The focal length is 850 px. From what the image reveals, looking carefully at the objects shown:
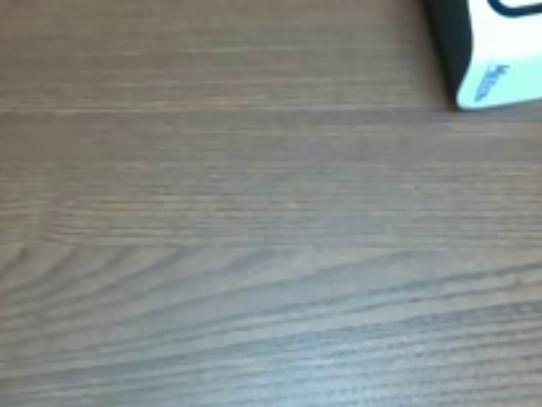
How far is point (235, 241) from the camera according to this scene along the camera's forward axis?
51.8 cm

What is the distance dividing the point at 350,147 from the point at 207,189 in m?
0.092

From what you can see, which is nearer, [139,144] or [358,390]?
[358,390]

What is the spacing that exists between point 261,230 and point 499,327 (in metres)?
0.145

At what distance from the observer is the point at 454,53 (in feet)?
1.815

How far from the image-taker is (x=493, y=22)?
520mm

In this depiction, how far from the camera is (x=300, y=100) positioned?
1.839 feet

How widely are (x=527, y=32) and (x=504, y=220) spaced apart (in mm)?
107

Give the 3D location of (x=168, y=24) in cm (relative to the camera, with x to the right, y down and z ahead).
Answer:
(-7.0, -11.7, 57.1)

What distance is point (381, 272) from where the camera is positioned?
1.712 feet

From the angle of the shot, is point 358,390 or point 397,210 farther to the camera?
point 397,210

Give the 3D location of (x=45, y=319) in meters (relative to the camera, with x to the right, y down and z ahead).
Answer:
(-0.132, 0.068, 0.483)

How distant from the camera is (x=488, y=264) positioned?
532 mm

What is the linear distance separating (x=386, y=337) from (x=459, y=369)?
4.3cm

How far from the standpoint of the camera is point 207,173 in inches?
20.97

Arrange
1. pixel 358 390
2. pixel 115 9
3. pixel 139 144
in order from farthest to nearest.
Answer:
pixel 115 9 → pixel 139 144 → pixel 358 390

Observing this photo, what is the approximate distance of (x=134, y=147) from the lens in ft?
1.751

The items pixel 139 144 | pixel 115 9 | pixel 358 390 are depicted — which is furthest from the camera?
pixel 115 9

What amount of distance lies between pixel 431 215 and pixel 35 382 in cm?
25.6

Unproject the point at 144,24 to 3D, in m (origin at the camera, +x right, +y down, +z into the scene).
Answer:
(-0.085, -0.117, 0.569)

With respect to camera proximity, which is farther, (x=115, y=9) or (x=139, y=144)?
(x=115, y=9)

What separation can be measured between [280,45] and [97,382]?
24.8cm

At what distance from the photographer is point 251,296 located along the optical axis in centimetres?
50.5
